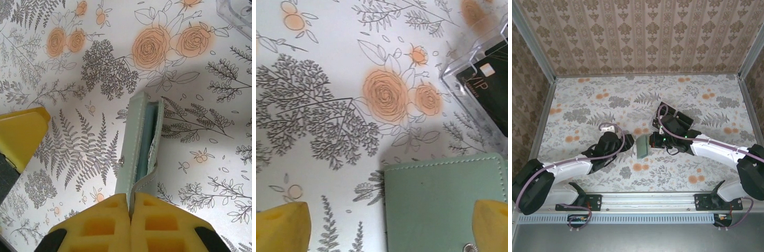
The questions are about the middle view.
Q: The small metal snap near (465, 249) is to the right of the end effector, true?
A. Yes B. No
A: A.
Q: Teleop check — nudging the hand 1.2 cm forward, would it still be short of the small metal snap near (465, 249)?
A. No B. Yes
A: B.
